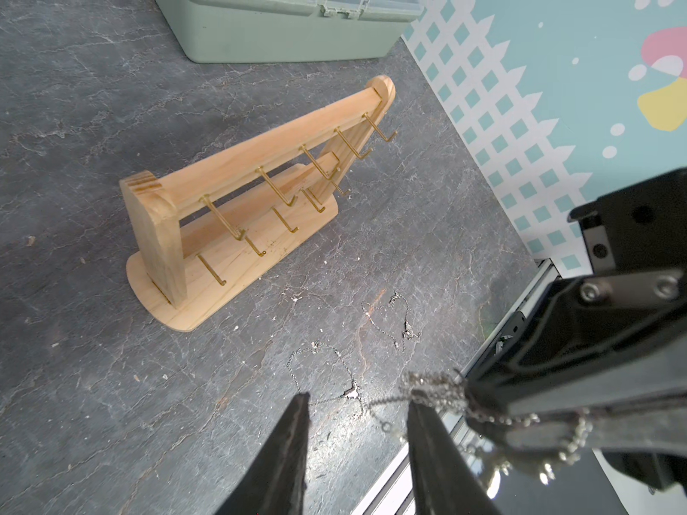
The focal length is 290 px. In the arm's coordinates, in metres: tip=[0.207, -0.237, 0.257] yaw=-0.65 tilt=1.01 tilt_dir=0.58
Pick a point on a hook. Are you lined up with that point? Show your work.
Hook: pixel (261, 170)
Going straight down, the gripper lands at: (245, 404)
Error right in the picture ≈ -0.037 m, after correcting for the viewing angle (in raw pixels, the point is right of the landing spot)
Error up in the picture ≈ 0.131 m
Picture right, in the arm's axes = (cos(yaw), sin(yaw)) = (cos(-0.65), sin(-0.65)) = (0.796, -0.605)
Picture up, in the arm's axes = (-sin(yaw), cos(yaw)) = (0.605, 0.796)
Move = error right · picture right + error up · picture up = -0.037 · (0.796, -0.605) + 0.131 · (0.605, 0.796) = (0.050, 0.127) m
New position = tip + move = (0.207, -0.237) + (0.050, 0.127) = (0.257, -0.110) m
Distance to move = √(0.050² + 0.127²) = 0.136 m
Lined up (within 0.02 m)? 0.136 ≥ 0.02, so no
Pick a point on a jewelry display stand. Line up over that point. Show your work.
Jewelry display stand: pixel (175, 271)
Going straight down, the gripper lands at: (245, 404)
Error right in the picture ≈ -0.076 m
Error up in the picture ≈ 0.080 m
Picture right, in the arm's axes = (cos(yaw), sin(yaw)) = (cos(-0.65), sin(-0.65)) = (0.796, -0.605)
Picture up, in the arm's axes = (-sin(yaw), cos(yaw)) = (0.605, 0.796)
Move = error right · picture right + error up · picture up = -0.076 · (0.796, -0.605) + 0.080 · (0.605, 0.796) = (-0.012, 0.110) m
New position = tip + move = (0.207, -0.237) + (-0.012, 0.110) = (0.195, -0.127) m
Distance to move = √((-0.012)² + 0.110²) = 0.111 m
Already lined up (within 0.02 m)? 0.111 ≥ 0.02, so no
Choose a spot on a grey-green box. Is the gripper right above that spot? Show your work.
Grey-green box: pixel (224, 31)
Going straight down, the gripper lands at: (245, 404)
Error right in the picture ≈ -0.099 m
Error up in the picture ≈ 0.391 m
Picture right, in the arm's axes = (cos(yaw), sin(yaw)) = (cos(-0.65), sin(-0.65)) = (0.796, -0.605)
Picture up, in the arm's axes = (-sin(yaw), cos(yaw)) = (0.605, 0.796)
Move = error right · picture right + error up · picture up = -0.099 · (0.796, -0.605) + 0.391 · (0.605, 0.796) = (0.158, 0.371) m
New position = tip + move = (0.207, -0.237) + (0.158, 0.371) = (0.365, 0.134) m
Distance to move = √(0.158² + 0.371²) = 0.403 m
Lined up (within 0.02 m)? 0.403 ≥ 0.02, so no
